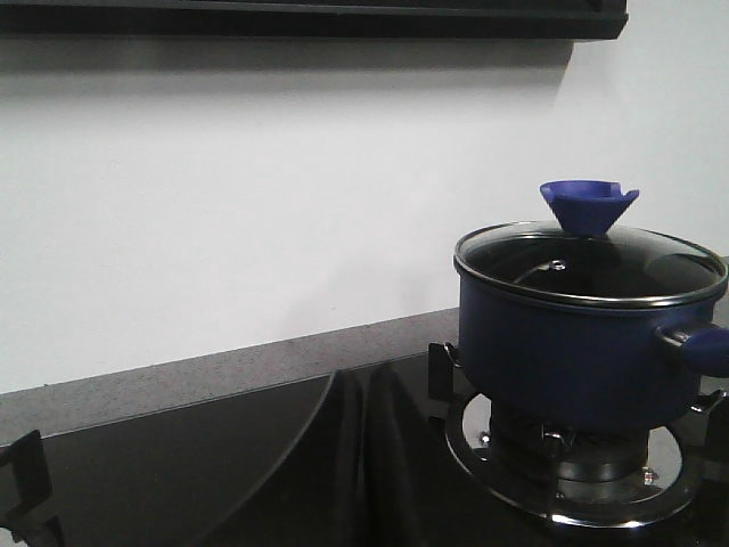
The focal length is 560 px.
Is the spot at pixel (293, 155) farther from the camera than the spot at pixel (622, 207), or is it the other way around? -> the spot at pixel (293, 155)
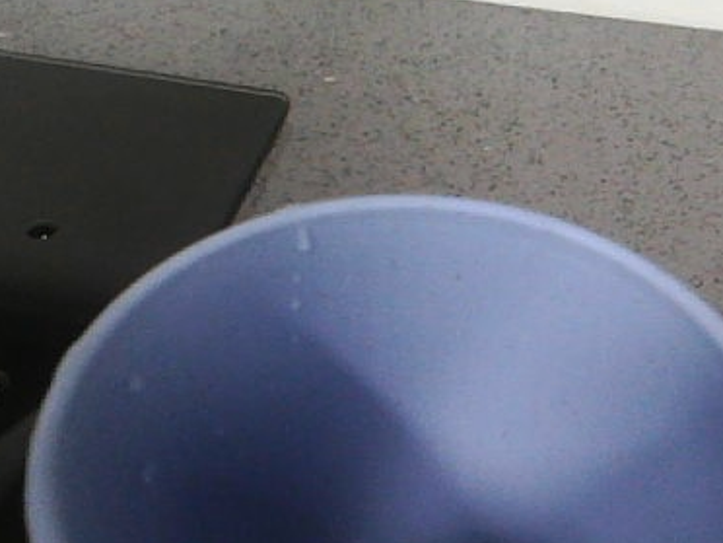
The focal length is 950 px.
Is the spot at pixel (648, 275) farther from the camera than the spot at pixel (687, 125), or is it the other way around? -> the spot at pixel (687, 125)
